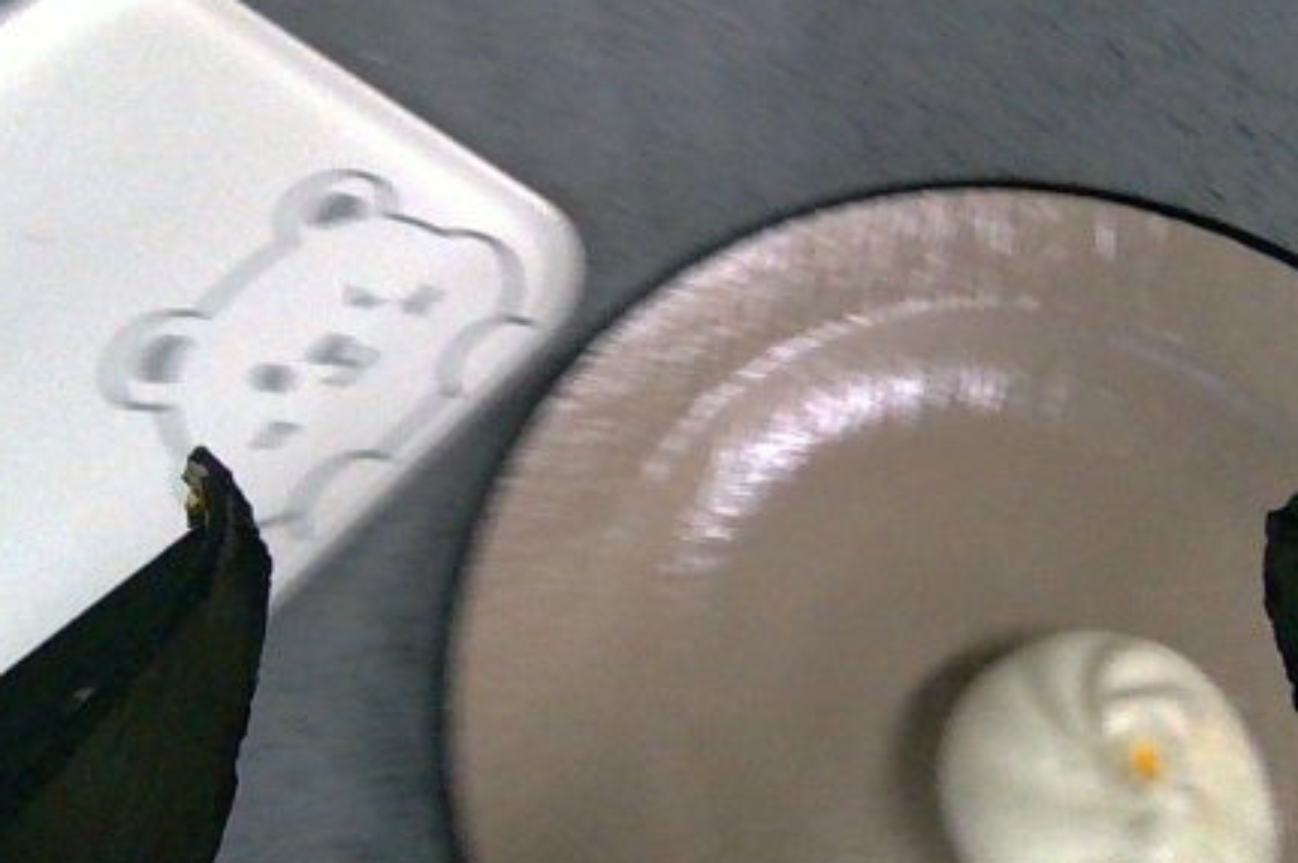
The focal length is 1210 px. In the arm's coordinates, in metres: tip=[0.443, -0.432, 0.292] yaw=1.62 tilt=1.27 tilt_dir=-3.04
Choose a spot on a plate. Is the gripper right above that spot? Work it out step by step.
Plate: pixel (925, 429)
Where the gripper would land: below the picture
Error right in the picture ≈ 0.035 m
Error up in the picture ≈ 0.112 m
Picture right, in the arm's axes = (cos(yaw), sin(yaw)) = (cos(1.62), sin(1.62)) = (-0.049, 0.999)
Picture up, in the arm's axes = (-sin(yaw), cos(yaw)) = (-0.999, -0.049)
Move = error right × picture right + error up × picture up = 0.035 × (-0.049, 0.999) + 0.112 × (-0.999, -0.049) = (-0.114, 0.029) m
Target = tip + move = (0.443, -0.432) + (-0.114, 0.029) = (0.329, -0.403) m
Distance to move = √((-0.114)² + 0.029²) = 0.118 m
Lined up (within 0.02 m)? 0.118 ≥ 0.02, so no
